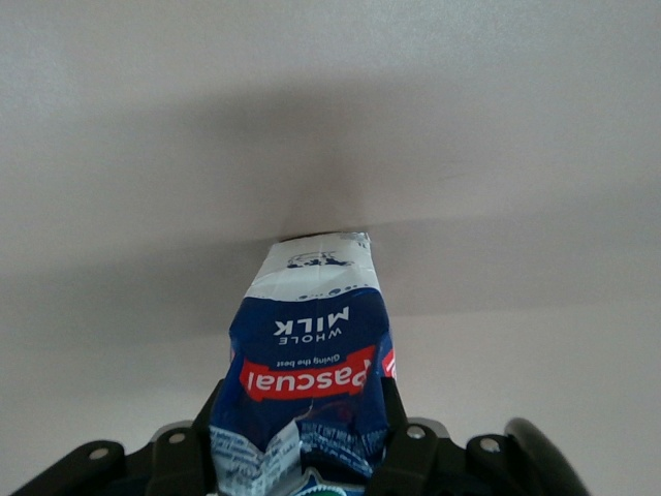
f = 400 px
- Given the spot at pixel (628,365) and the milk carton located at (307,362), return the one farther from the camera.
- It would be the spot at pixel (628,365).
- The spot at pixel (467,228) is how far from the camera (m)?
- About 0.287 m from the camera.
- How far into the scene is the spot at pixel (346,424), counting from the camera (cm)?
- It's 10.8 cm away.
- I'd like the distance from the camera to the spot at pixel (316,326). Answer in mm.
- 152 mm from the camera.
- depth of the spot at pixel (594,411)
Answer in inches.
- 13.9 in from the camera.
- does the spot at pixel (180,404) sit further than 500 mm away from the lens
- No
